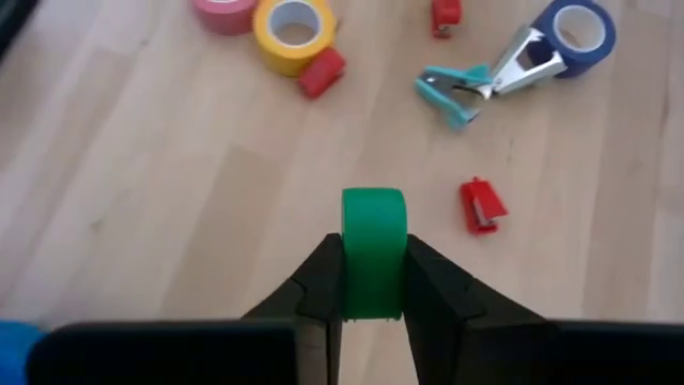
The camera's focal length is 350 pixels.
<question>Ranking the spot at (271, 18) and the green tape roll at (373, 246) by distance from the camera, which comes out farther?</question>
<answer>It would be the spot at (271, 18).</answer>
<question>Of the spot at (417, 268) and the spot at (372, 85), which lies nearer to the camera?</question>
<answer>The spot at (417, 268) is closer.</answer>
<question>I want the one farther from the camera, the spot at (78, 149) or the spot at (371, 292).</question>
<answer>I think the spot at (78, 149).</answer>
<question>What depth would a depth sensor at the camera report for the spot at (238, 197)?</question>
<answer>Approximately 25 cm.</answer>
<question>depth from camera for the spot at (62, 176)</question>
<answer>Roughly 24 cm.</answer>
